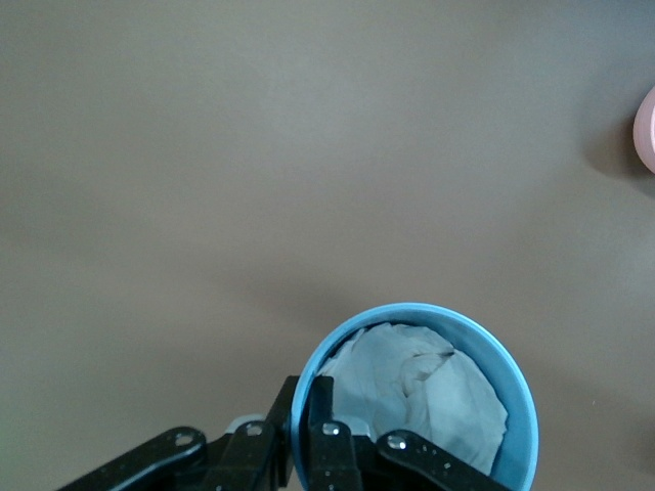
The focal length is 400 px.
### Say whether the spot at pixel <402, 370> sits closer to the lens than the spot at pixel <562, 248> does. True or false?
True

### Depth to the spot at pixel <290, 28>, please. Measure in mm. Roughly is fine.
414 millimeters

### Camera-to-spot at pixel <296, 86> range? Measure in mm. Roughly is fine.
424 millimeters

